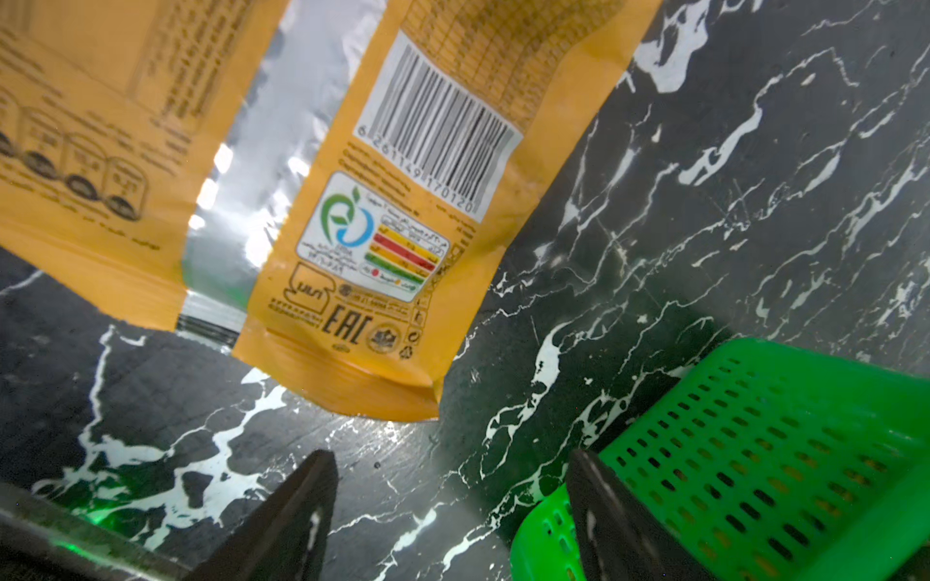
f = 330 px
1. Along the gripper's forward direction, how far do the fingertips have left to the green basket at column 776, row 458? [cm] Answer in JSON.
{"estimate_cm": 2.4}
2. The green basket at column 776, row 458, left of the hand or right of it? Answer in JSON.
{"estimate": "right"}
